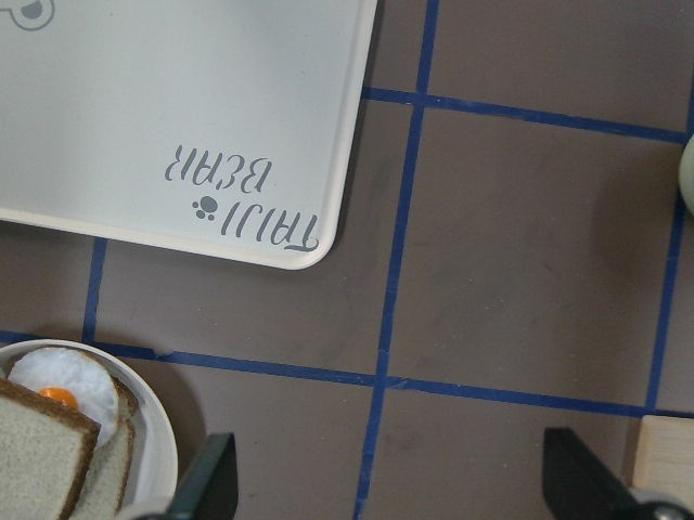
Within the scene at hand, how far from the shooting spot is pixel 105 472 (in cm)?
40.6

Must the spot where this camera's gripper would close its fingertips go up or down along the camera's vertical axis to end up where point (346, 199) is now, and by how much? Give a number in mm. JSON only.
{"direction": "up", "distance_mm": 108}

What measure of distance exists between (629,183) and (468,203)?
141 millimetres

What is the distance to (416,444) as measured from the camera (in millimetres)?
432

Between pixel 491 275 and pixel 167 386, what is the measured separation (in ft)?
0.949

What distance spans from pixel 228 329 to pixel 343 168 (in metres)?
0.165

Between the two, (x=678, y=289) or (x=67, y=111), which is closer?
(x=67, y=111)

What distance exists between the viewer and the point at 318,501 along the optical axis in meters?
0.431

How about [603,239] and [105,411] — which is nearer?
[105,411]

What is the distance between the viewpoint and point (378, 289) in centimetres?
42.7

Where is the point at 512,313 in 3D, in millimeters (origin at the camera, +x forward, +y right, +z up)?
(432, 140, -46)

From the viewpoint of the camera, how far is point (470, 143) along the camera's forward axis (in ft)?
1.399

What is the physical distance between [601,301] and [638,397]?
0.298 feet

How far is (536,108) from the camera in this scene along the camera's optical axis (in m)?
0.428

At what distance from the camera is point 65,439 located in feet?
1.214

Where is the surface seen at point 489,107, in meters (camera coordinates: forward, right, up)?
(0.426, 0.119, 0.129)

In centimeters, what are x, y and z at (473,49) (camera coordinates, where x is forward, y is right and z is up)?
(42.5, 10.4, 17.8)

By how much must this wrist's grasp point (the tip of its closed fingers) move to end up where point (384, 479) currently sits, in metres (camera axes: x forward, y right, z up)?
(0.272, 0.018, -0.131)

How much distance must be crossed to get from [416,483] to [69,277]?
13.37 inches

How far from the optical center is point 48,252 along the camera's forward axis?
1.360 feet

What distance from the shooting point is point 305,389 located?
427mm

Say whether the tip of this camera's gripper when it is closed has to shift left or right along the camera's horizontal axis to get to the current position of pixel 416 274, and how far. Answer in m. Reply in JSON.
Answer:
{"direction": "right", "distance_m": 0.046}

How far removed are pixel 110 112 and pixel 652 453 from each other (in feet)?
1.757

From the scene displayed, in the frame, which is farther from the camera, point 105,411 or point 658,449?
point 658,449

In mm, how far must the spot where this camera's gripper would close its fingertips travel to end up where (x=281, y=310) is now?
273
